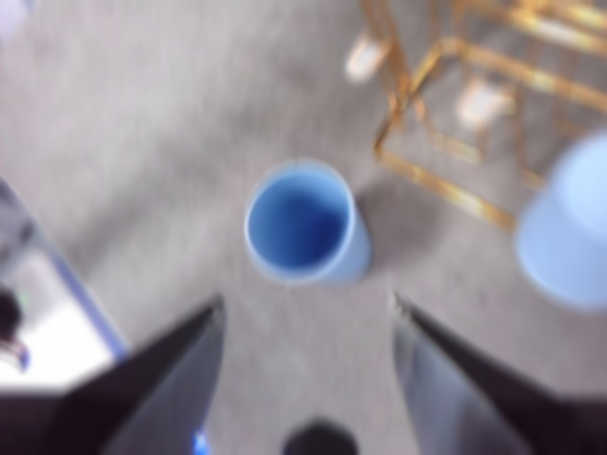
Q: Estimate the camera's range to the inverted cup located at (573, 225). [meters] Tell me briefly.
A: From the viewpoint of this photo, the inverted cup located at (573, 225) is 0.216 metres away.
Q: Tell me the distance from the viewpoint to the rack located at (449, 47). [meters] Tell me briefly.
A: The camera sees the rack located at (449, 47) at a depth of 0.416 metres.
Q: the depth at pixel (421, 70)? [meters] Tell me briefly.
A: The depth of pixel (421, 70) is 0.419 metres.
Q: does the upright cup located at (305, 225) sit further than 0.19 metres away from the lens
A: yes
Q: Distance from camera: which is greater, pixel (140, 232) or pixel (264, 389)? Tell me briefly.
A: Seen from the camera, of pixel (140, 232) and pixel (264, 389) the further one is pixel (140, 232).
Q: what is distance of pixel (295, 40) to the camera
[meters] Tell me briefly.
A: Pixel (295, 40) is at a depth of 0.487 metres.
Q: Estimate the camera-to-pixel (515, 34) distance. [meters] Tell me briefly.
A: Looking through the camera, pixel (515, 34) is about 0.398 metres away.
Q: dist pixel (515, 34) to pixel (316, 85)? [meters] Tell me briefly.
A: The vector from pixel (515, 34) to pixel (316, 85) has a length of 0.191 metres.
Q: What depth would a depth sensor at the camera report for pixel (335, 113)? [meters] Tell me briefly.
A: From the viewpoint of this photo, pixel (335, 113) is 0.444 metres away.
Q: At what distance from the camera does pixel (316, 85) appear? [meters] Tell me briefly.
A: Relative to the camera, pixel (316, 85) sits at a depth of 0.461 metres.
